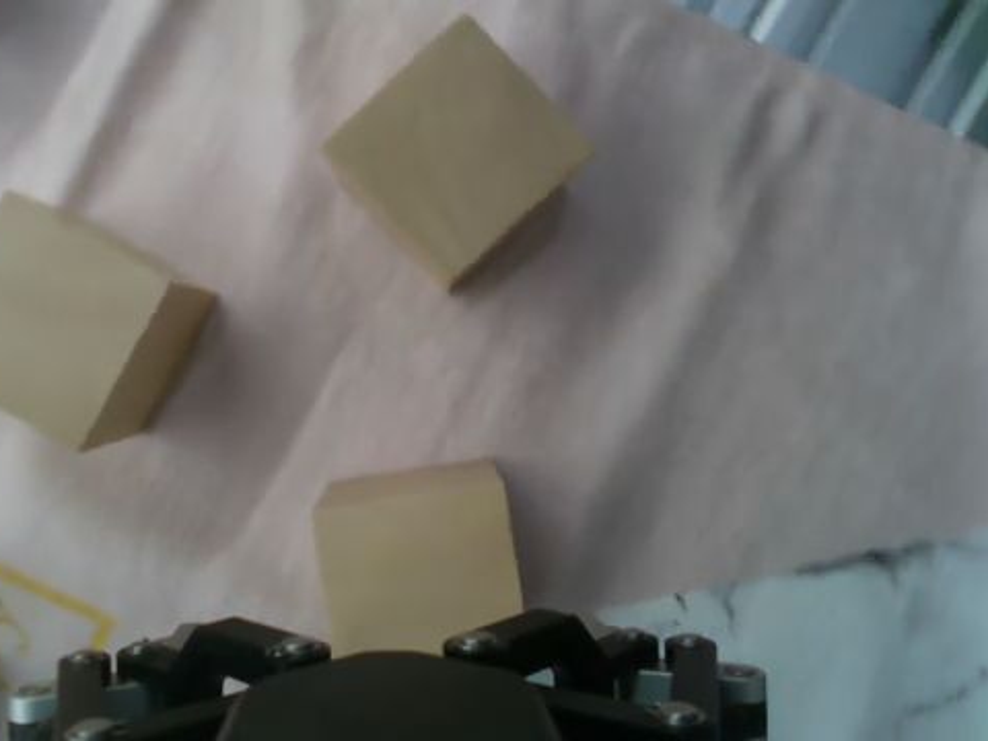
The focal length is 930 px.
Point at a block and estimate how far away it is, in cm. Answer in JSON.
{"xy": [460, 147], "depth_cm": 27.8}
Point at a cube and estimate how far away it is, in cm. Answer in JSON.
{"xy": [412, 527], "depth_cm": 28.3}
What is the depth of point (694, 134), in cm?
33.4
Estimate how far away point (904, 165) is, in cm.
33.2
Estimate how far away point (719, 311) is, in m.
0.335
